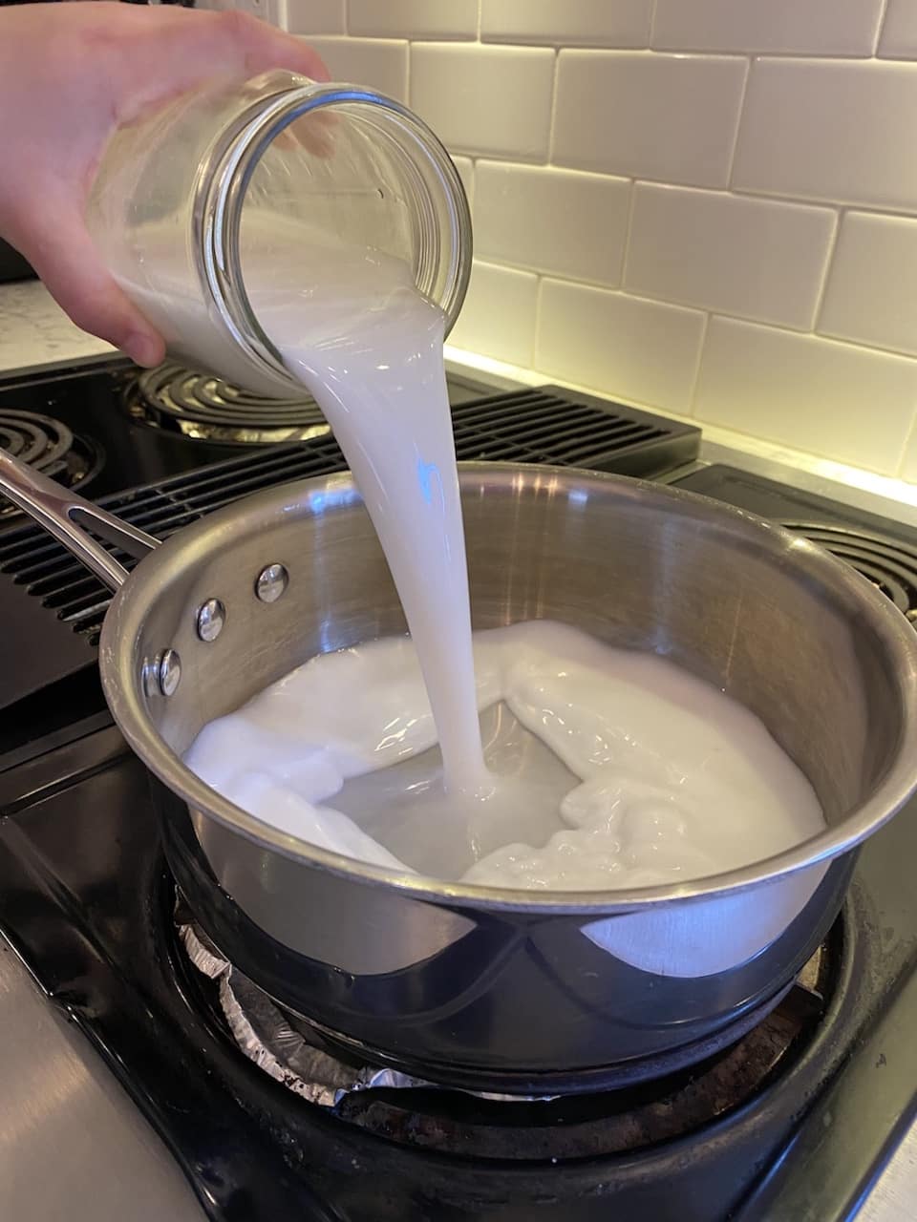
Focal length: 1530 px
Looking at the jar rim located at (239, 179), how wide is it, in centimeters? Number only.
8
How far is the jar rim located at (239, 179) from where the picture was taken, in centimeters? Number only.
43
